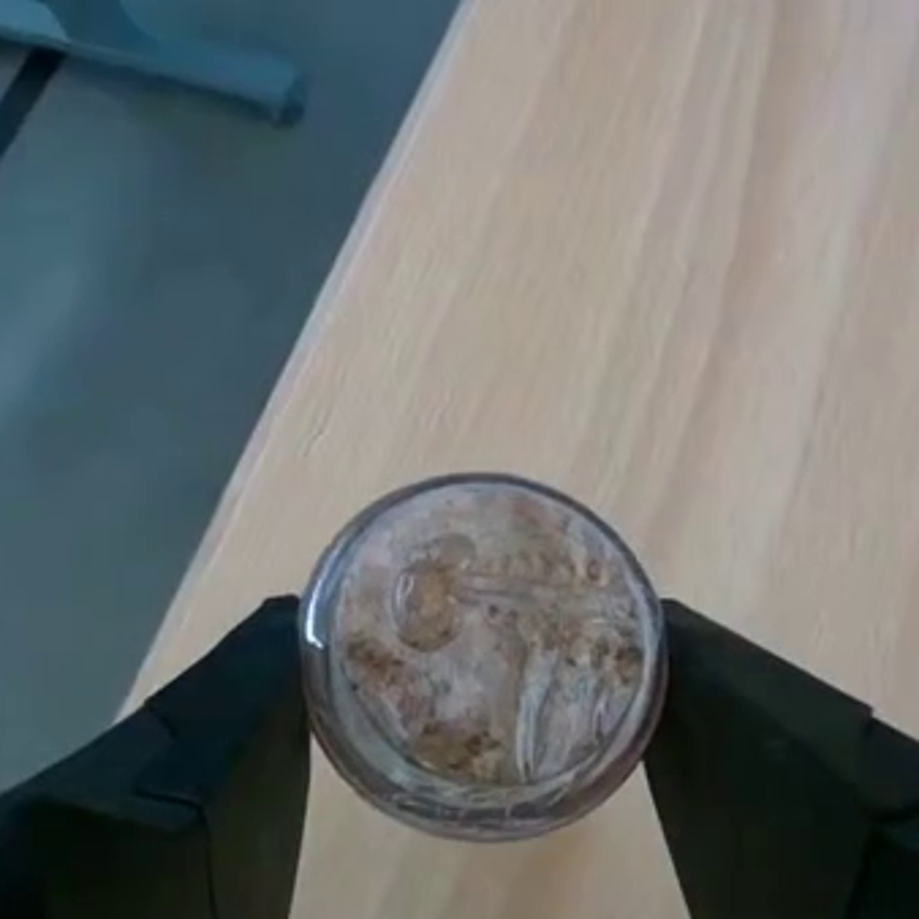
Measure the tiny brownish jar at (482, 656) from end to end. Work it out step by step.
True size ~ 3.8 cm
Edge pixels: (482, 474), (482, 841)
Size in pixels = 841 - 474 = 367 px
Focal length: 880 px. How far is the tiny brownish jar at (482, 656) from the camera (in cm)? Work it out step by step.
Distance from the camera = focal length * true size / size in pixels = 880 * 3.8 / 367 = 9.1 cm
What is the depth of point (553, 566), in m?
0.093
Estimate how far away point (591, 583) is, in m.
0.093
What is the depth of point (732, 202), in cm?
22.3
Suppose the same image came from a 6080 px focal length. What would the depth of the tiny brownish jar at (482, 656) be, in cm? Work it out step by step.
Distance from the camera = focal length * true size / size in pixels = 6080 * 3.8 / 367 = 63.0 cm
